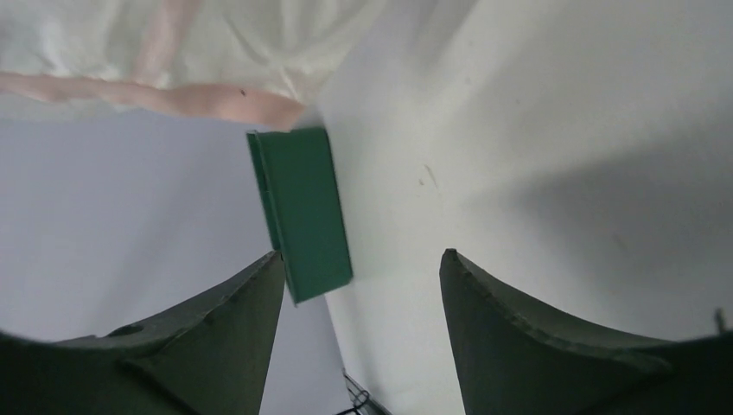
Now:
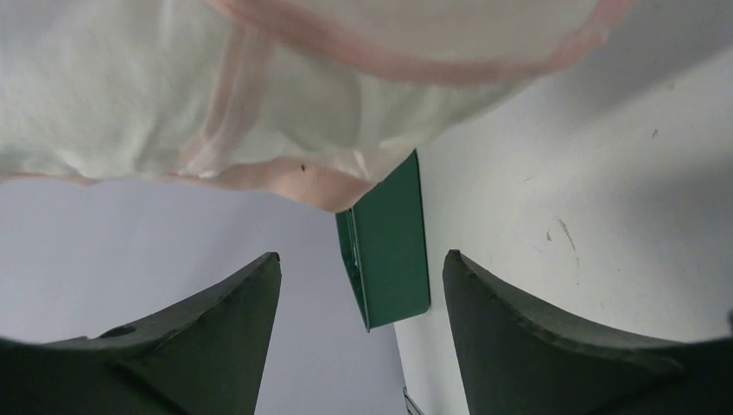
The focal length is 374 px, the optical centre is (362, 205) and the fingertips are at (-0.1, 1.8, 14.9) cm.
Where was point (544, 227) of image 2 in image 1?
[417, 176]
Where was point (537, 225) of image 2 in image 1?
[413, 176]
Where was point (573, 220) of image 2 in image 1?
[434, 162]
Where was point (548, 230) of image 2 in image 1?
[420, 177]
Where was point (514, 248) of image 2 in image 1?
[402, 199]
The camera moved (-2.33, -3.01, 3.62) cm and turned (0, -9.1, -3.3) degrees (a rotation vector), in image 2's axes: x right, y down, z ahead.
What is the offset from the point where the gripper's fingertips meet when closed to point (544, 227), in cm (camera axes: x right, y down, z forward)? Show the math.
Same point in image 1: (417, 176)
Lens distortion: small
With the camera's turn undone = (417, 176) rotated by (0, 9.1, 3.3) degrees = (481, 180)
Disparity in x = 481 − 544 = -63 px
Pixels from centre = 481 − 362 = 119 px
Depth = (focal length × move right − pixels from centre × move ahead) / disparity = (374 × (-2.33) − 119 × 3.62) / (-63) = (-871.42 − 430.78) / (-63) = -1302.2 / (-63) = 20.7 cm
Right of the camera ≈ 10.2 cm
Down from the camera ≈ 1.3 cm
Offset = (right, down, depth) − fingertips = (10.2, 1.3, 20.7) − (-0.1, 1.8, 14.9) = (10.3, -0.5, 5.8) cm
Would closing now pinch that exact spot? no
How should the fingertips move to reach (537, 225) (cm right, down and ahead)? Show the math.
Same point in image 1: (413, 176)
Lens distortion: small
With the camera's turn undone = (413, 176) rotated by (0, 9.1, 3.3) degrees = (477, 180)
Disparity in x = 477 − 537 = -60 px
Pixels from centre = 477 − 362 = 115 px
Depth = (focal length × move right − pixels from centre × move ahead) / disparity = (374 × (-2.33) − 115 × 3.62) / (-60) = (-871.42 − 416.3) / (-60) = -1287.72 / (-60) = 21.5 cm
Right of the camera = (x − centre x) × depth / focal length = (537 − 362) × 21.5 / 374 = 10.1 cm
Down from the camera = (y − centre y) × depth / focal length = (225 − 205) × 21.5 / 374 = 1.1 cm
Offset = (right, down, depth) − fingertips = (10.1, 1.1, 21.5) − (-0.1, 1.8, 14.9) = (10.2, -0.7, 6.6) cm
Would closing now pinch that exact spot? no
